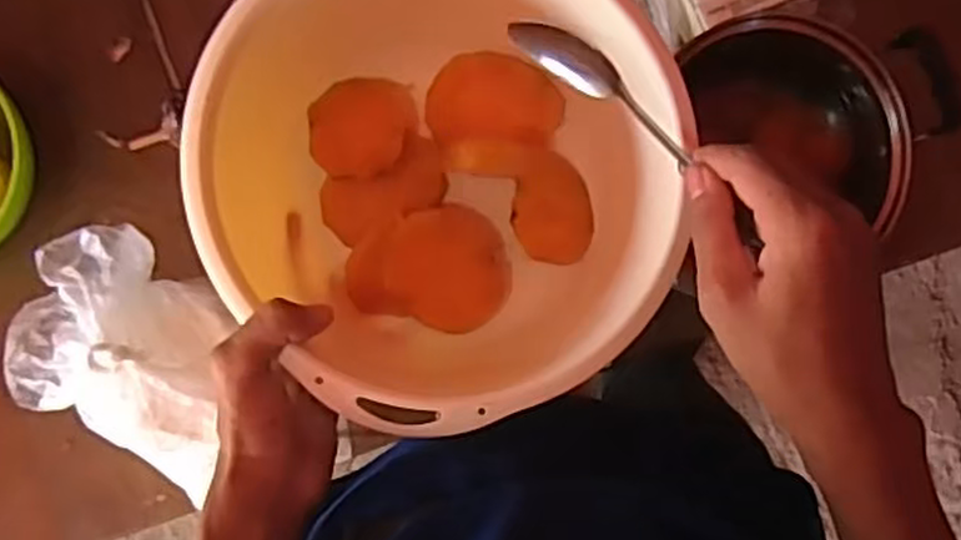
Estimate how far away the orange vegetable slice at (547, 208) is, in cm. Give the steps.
Opposite edges: (552, 152), (552, 265)
Real size ~ 6.7 cm
Size in the image = 265 - 152 = 113 px
Focal length ~ 880 px
Distance = focal length * real size / size in the image = 880 * 6.7 / 113 = 52.2 cm
